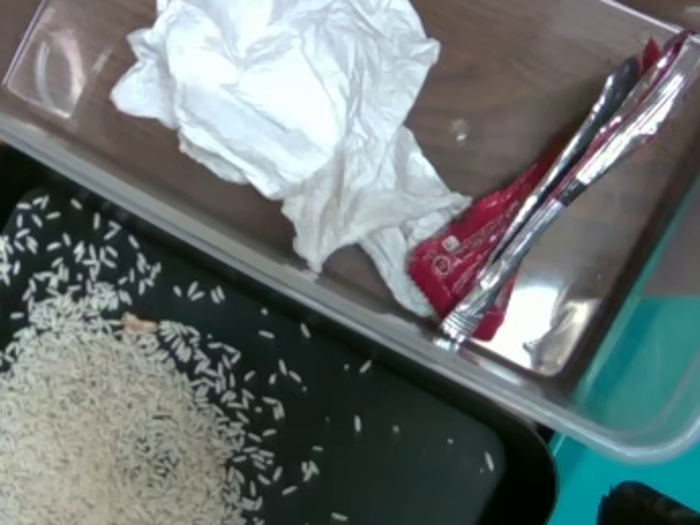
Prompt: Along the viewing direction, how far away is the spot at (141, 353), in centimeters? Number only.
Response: 28.9

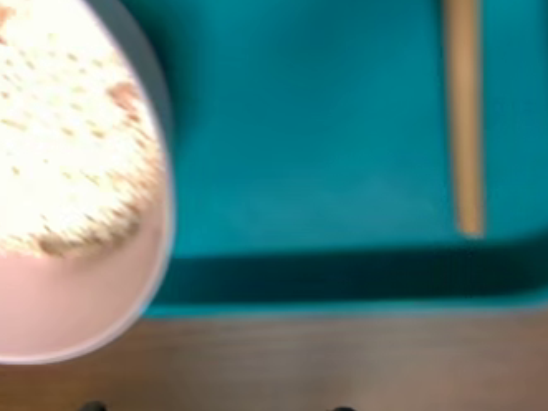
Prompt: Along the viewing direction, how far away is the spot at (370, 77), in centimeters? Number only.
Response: 14.8

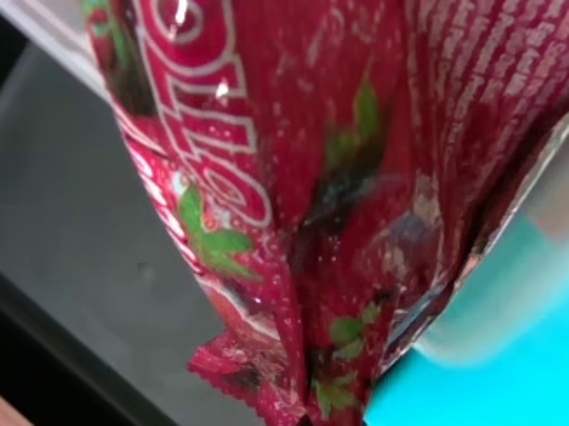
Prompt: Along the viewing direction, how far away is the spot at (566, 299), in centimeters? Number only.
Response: 26.8

